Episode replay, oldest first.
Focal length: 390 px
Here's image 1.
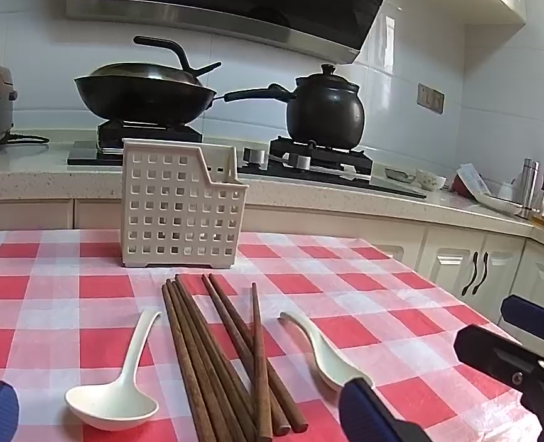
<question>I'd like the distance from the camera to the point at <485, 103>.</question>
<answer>Approximately 1528 mm.</answer>
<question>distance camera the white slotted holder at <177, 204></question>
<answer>Approximately 440 mm.</answer>
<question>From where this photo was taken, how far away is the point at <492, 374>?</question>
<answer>Approximately 149 mm.</answer>
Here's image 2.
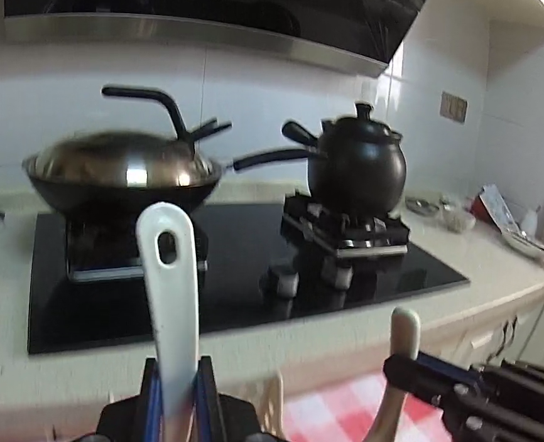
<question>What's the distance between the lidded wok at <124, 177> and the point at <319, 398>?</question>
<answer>Approximately 396 mm.</answer>
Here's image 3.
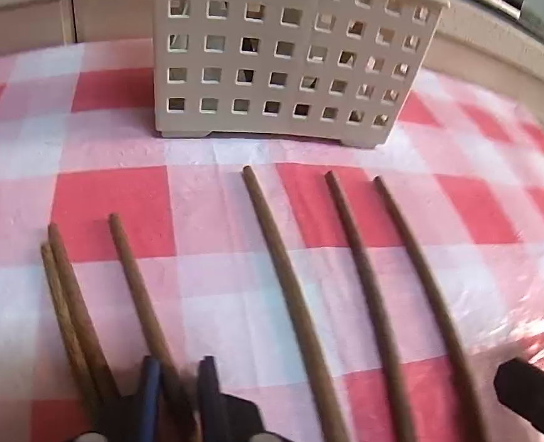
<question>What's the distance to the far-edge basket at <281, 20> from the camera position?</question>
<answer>Approximately 167 mm.</answer>
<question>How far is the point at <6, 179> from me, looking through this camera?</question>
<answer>Approximately 165 mm.</answer>
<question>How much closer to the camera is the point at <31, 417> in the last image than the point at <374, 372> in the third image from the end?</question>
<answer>215 mm.</answer>
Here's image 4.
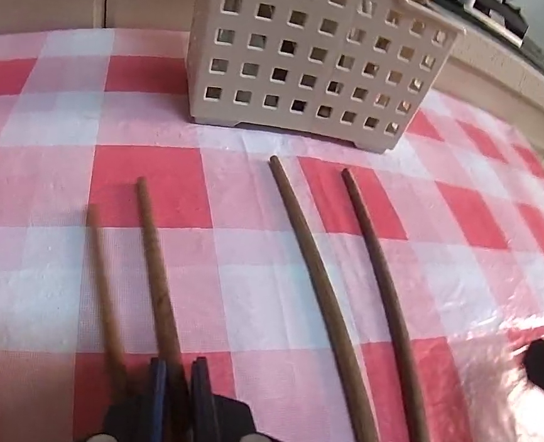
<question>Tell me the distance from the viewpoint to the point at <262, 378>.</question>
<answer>Approximately 133 mm.</answer>
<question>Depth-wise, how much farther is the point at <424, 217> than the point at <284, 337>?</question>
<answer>Approximately 87 mm.</answer>
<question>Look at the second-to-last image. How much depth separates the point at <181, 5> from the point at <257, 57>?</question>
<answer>Approximately 27 mm.</answer>
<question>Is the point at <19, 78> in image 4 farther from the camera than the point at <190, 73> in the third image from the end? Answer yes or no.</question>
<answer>No.</answer>
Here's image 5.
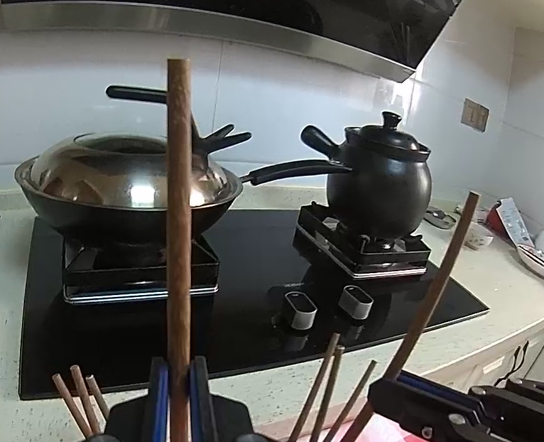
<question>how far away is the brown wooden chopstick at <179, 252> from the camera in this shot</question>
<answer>Approximately 107 mm.</answer>
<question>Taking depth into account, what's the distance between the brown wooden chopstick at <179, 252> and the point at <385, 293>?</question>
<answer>Approximately 604 mm.</answer>
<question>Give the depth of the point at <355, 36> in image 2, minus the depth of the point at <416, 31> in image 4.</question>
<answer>673 mm.</answer>
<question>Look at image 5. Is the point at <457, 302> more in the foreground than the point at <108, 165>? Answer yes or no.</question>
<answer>No.</answer>
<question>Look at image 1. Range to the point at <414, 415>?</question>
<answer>Approximately 263 mm.</answer>
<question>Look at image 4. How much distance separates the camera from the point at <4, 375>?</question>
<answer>Approximately 100 mm.</answer>
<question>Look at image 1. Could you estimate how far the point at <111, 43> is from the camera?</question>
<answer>Approximately 979 mm.</answer>
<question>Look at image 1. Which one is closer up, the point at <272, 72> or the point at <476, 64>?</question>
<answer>The point at <272, 72>.</answer>
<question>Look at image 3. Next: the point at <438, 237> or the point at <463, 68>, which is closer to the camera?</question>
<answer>The point at <438, 237>.</answer>
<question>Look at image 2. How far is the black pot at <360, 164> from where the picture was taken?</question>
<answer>Approximately 728 mm.</answer>
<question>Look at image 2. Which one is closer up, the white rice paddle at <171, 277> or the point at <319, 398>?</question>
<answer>The white rice paddle at <171, 277>.</answer>
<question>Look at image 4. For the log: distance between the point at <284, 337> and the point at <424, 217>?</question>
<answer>Approximately 136 mm.</answer>
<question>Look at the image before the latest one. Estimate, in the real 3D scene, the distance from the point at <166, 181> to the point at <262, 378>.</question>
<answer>Approximately 104 mm.</answer>
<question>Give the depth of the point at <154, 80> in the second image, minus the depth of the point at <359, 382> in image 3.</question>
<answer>675 mm.</answer>
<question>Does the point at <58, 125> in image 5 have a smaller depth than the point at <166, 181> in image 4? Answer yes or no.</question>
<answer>No.</answer>
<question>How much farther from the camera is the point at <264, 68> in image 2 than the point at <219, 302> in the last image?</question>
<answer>412 mm.</answer>
